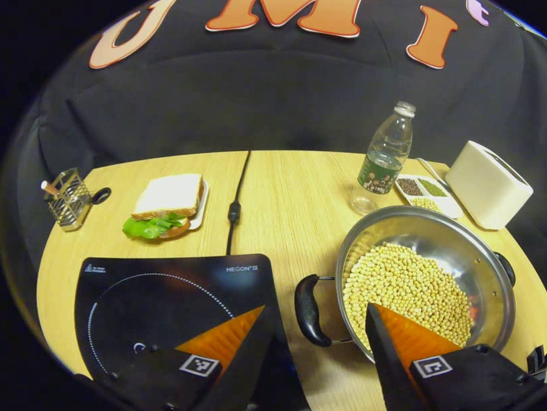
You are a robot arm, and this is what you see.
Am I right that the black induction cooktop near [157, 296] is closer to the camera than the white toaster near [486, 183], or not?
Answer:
Yes.
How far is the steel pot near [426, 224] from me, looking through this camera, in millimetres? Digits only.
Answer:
229
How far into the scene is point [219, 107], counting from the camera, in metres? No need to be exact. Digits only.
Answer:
0.45
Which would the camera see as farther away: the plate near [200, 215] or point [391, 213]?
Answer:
plate near [200, 215]
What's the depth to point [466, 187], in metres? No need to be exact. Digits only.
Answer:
0.32
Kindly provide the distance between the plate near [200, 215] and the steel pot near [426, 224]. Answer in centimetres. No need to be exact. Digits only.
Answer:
31
